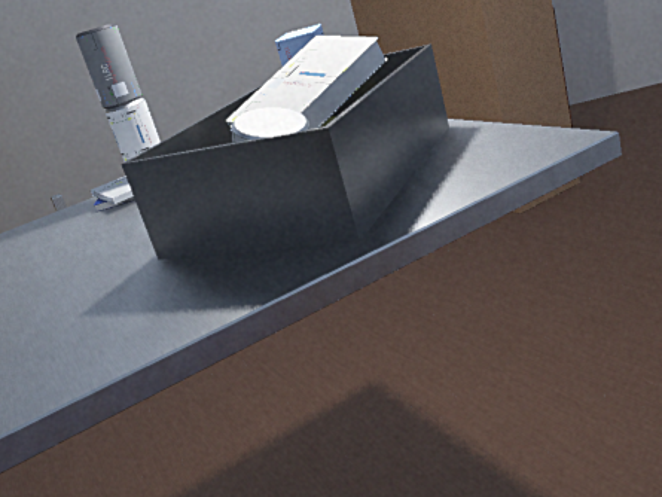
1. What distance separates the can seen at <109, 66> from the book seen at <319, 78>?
Around 39.4 cm, point to point.
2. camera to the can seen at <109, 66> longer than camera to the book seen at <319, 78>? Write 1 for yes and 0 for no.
1
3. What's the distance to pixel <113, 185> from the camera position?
It's roughly 116.4 cm from the lens.
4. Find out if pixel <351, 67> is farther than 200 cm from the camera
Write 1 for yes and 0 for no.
0
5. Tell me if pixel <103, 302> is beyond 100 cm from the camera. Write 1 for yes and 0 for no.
0
